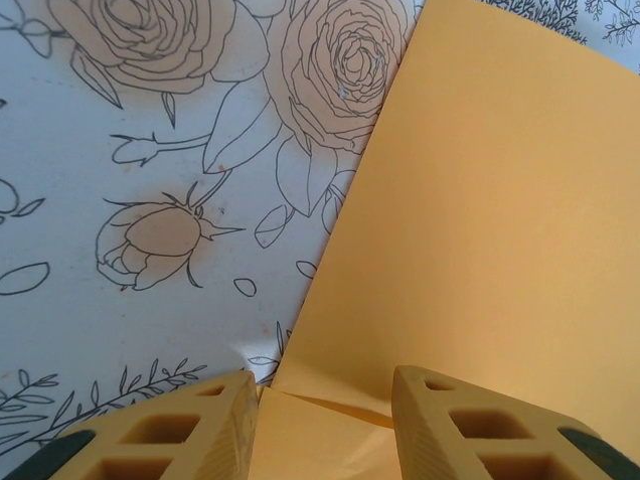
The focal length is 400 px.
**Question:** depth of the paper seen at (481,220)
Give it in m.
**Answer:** 0.112

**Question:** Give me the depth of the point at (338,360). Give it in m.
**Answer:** 0.102

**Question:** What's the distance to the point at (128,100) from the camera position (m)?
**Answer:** 0.066

